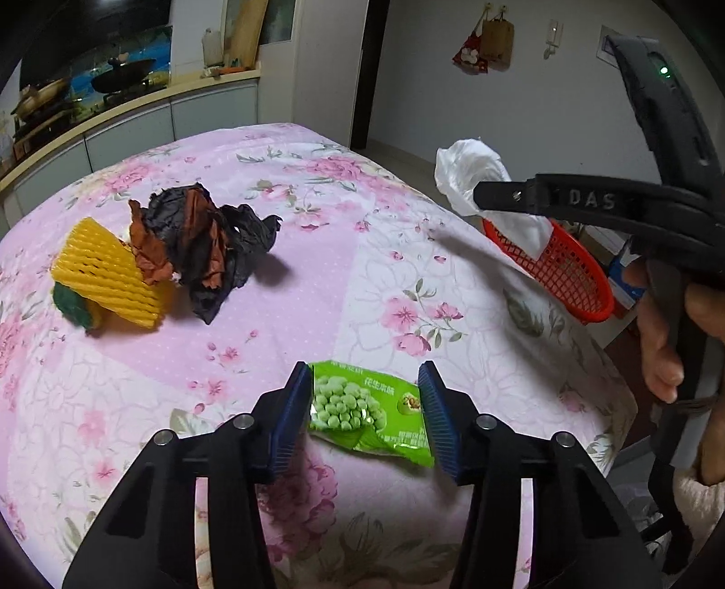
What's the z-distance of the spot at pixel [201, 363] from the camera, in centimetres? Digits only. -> 12.6
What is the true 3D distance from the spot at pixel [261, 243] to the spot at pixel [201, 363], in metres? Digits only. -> 0.077
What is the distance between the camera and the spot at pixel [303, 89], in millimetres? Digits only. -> 781
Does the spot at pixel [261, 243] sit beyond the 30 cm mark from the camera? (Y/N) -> N
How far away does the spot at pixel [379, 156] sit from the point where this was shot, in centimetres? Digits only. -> 219.1
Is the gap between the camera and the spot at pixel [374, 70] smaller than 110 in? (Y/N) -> Y
